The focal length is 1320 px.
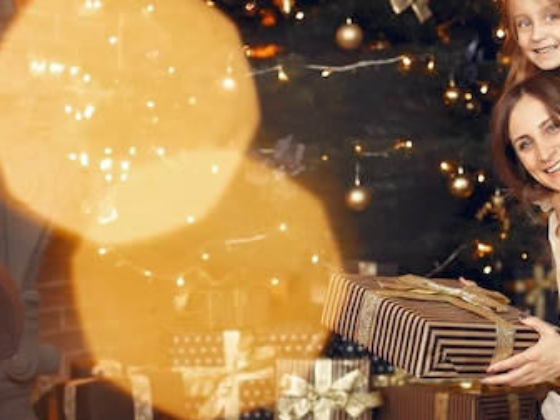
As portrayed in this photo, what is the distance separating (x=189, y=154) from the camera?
4.17 meters

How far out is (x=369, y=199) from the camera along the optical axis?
398 cm

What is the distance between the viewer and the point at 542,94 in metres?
2.38

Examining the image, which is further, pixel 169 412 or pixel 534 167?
pixel 169 412

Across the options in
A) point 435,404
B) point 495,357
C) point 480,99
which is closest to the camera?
point 495,357

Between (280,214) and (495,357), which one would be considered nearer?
(495,357)

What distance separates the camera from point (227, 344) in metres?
4.00

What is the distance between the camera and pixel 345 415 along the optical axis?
382 cm

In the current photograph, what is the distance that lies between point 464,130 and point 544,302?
1927mm

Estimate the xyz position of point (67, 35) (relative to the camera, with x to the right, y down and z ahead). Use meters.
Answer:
(-0.66, -0.54, 4.19)

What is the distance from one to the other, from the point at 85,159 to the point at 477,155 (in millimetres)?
1241

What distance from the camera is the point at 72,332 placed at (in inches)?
173

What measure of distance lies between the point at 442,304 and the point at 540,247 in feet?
6.74

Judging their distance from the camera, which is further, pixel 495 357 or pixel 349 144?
pixel 349 144

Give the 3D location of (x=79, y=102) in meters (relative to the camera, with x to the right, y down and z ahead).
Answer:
(-0.62, -0.33, 4.14)

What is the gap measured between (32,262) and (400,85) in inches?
51.5

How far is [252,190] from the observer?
4.09m

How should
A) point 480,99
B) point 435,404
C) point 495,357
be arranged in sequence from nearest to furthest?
point 495,357
point 435,404
point 480,99

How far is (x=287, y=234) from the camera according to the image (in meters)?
4.07

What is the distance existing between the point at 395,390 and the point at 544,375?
5.43 feet

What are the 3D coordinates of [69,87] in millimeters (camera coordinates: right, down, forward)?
(-643, -374, 4095)

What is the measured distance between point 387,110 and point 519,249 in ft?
2.04

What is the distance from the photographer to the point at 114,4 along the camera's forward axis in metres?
4.36
